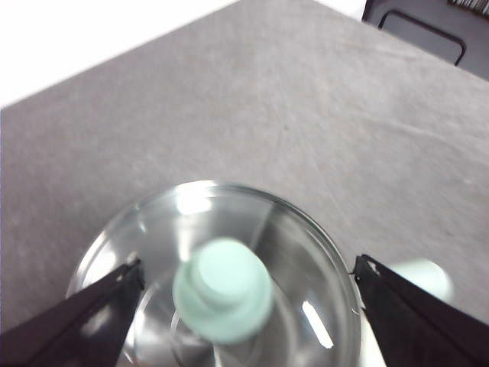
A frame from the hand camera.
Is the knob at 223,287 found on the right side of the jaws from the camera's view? no
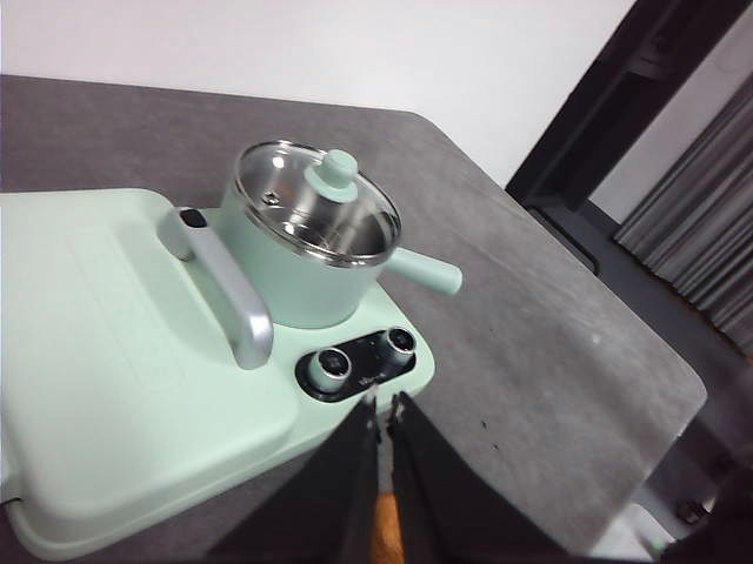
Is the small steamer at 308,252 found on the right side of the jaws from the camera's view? no
